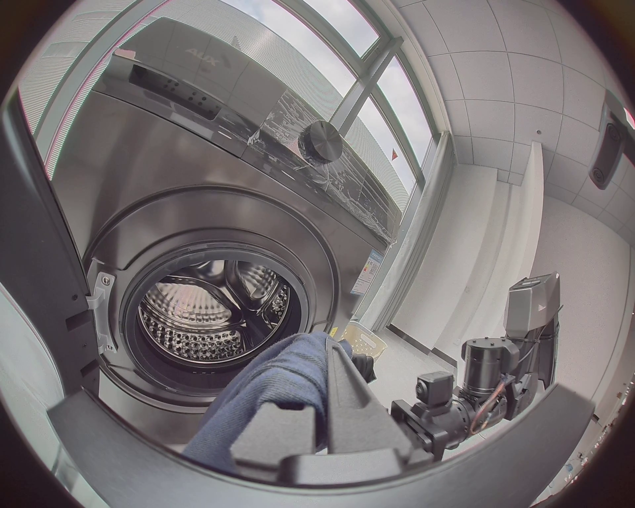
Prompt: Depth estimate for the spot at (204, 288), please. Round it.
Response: 0.46 meters.

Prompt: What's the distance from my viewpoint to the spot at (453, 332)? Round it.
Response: 1.72 meters.

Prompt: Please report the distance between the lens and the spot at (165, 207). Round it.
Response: 0.14 meters.

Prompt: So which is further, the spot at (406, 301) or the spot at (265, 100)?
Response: The spot at (406, 301).

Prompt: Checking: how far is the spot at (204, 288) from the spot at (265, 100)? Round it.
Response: 0.51 meters.

